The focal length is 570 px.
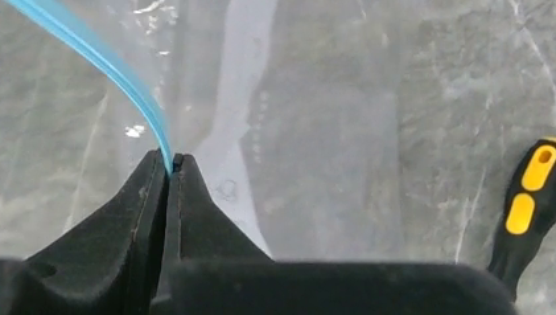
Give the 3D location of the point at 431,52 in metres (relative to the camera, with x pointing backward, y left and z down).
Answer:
(-0.371, -0.094, -0.066)

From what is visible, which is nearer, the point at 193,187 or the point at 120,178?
the point at 193,187

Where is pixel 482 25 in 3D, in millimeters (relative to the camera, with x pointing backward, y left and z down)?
(-379, -128, -84)

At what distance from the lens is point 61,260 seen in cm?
7.7

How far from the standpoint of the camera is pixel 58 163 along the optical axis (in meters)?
0.32

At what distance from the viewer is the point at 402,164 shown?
1.198ft

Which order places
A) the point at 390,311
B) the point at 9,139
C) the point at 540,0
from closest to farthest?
the point at 390,311, the point at 9,139, the point at 540,0

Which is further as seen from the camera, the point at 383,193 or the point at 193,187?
the point at 383,193

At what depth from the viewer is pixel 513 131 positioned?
38.2 centimetres

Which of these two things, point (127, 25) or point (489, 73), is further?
point (489, 73)

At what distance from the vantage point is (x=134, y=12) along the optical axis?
0.33 meters

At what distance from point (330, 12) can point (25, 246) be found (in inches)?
9.02

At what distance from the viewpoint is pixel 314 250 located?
0.35 meters

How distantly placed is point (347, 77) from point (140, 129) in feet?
0.43

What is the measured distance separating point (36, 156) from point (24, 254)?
5.5cm

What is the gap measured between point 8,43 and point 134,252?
28.0cm

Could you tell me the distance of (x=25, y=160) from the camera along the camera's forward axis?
12.40 inches

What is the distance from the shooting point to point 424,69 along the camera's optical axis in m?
0.37

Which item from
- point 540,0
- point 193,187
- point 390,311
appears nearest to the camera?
point 390,311

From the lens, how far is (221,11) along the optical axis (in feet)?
1.12

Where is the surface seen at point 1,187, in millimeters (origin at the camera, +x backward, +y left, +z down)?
(-312, 158, 18)

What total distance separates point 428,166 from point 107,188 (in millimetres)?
194

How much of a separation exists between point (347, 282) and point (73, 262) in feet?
0.17
